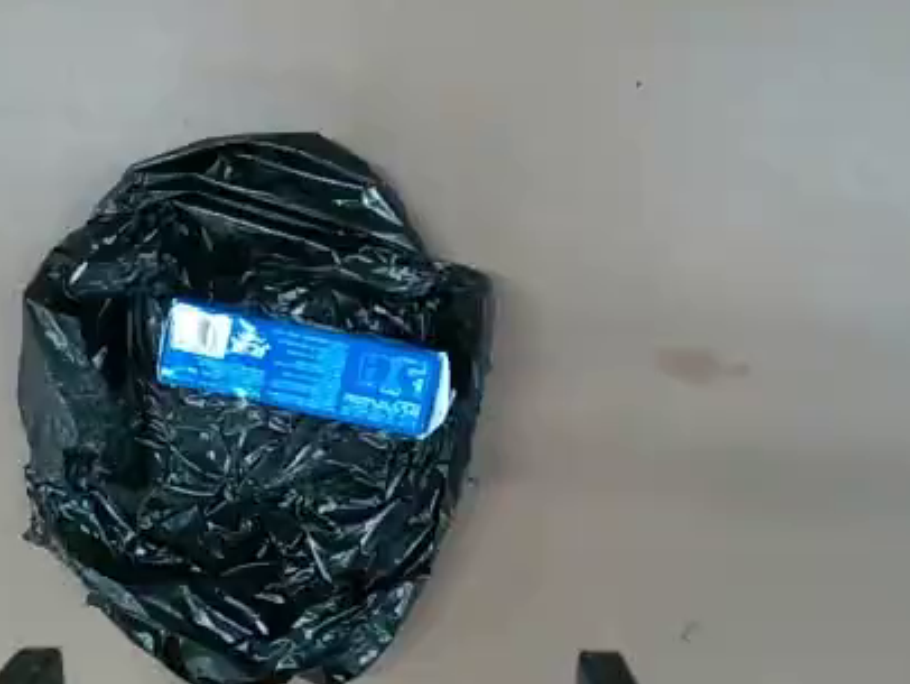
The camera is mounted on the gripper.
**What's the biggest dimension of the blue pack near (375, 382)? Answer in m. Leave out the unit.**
0.185

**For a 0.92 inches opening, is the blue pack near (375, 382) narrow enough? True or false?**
False.

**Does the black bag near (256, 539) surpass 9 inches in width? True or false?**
True.

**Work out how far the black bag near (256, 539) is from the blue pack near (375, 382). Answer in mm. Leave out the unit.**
166

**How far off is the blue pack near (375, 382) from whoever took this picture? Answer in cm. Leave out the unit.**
55.6

